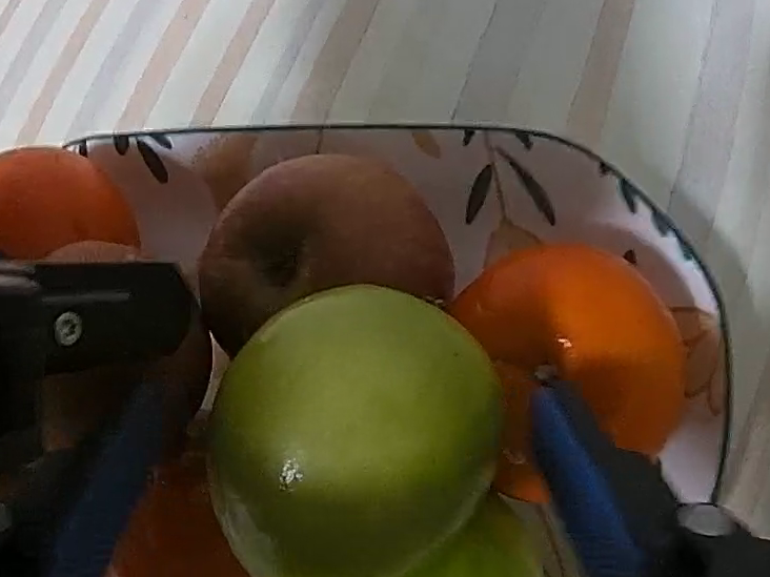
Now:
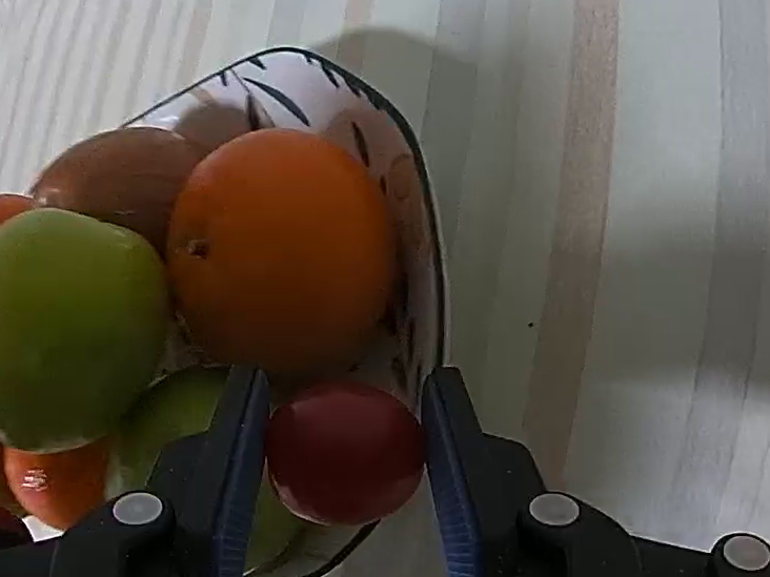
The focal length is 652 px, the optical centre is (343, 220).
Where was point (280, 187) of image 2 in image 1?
[649, 335]
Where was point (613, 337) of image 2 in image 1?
out of view
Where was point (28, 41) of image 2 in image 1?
out of view
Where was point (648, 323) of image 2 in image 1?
out of view
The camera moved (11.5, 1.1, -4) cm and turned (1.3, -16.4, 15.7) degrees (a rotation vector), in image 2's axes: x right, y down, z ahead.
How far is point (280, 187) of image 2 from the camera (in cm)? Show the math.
In image 1: (649, 335)
Lens distortion: too large to triangulate
Estimated depth ≈ 14.1 cm
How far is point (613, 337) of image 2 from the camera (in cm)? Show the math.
In image 1: out of view, so can't triangulate
Estimated depth ≈ 13.8 cm
